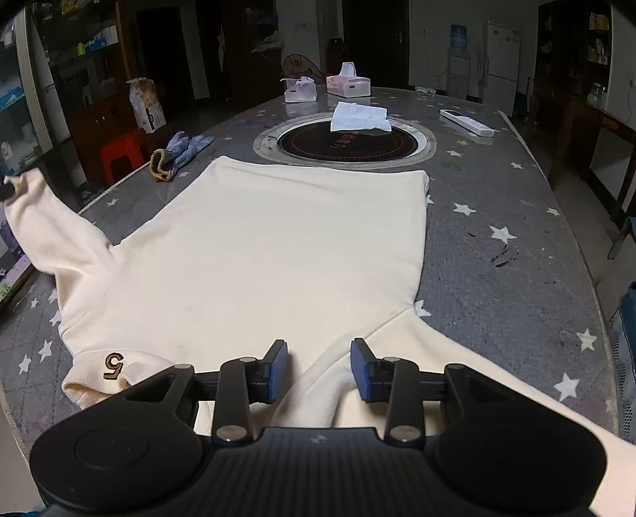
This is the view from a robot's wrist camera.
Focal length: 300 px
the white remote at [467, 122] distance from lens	49.9 centimetres
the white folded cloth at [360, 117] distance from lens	53.5 centimetres
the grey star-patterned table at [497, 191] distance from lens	31.6 centimetres
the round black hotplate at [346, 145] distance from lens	43.7 centimetres
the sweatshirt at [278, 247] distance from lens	24.3 centimetres
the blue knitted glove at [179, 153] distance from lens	42.0 centimetres
